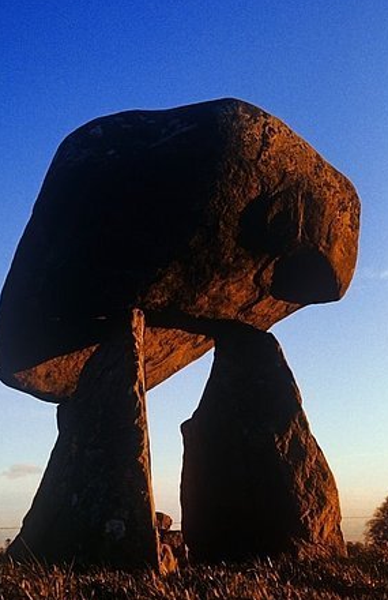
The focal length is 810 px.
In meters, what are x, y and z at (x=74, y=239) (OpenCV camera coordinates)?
(-1.62, -0.82, 10.89)

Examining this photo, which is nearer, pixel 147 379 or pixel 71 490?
pixel 71 490

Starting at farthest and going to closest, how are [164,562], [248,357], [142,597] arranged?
[248,357]
[164,562]
[142,597]

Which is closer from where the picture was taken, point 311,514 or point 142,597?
point 142,597

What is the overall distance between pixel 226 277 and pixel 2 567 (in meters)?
5.36

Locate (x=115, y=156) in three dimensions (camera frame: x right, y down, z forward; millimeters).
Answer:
(-1052, -1912, 10693)

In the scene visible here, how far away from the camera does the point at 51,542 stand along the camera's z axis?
10.2 meters

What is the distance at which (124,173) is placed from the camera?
10.6 meters

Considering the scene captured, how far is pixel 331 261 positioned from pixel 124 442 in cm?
424

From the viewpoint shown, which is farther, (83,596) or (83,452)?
(83,452)

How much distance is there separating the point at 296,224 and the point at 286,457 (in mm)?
3386

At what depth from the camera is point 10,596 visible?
596 cm

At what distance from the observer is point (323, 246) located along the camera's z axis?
39.5ft

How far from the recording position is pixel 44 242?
11209mm

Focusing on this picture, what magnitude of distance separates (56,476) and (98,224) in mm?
3404

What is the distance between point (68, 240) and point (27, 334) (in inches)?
70.0

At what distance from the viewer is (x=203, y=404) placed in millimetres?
13153

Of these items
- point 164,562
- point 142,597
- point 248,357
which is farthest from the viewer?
point 248,357

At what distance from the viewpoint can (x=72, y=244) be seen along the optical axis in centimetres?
1092

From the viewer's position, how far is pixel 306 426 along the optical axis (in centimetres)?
1225

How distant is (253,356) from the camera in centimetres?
1286

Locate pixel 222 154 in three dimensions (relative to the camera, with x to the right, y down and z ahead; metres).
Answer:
(0.37, -1.90, 10.50)

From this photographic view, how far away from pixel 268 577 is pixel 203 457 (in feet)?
17.0
